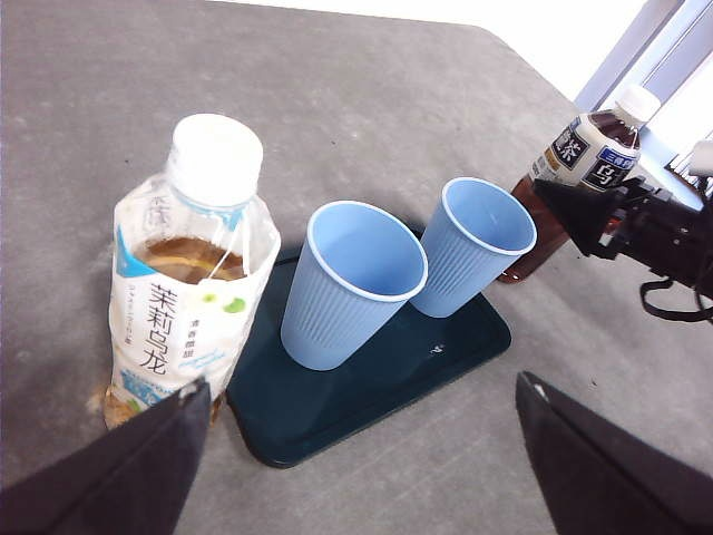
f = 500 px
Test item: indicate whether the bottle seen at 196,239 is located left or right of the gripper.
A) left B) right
A
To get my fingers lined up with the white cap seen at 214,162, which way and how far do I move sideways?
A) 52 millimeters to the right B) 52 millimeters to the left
B
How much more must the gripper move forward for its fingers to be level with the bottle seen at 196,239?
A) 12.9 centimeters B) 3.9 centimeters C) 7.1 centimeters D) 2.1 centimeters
C
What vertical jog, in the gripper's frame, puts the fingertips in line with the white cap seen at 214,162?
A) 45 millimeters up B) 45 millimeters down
A
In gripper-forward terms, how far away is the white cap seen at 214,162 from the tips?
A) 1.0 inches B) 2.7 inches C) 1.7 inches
B
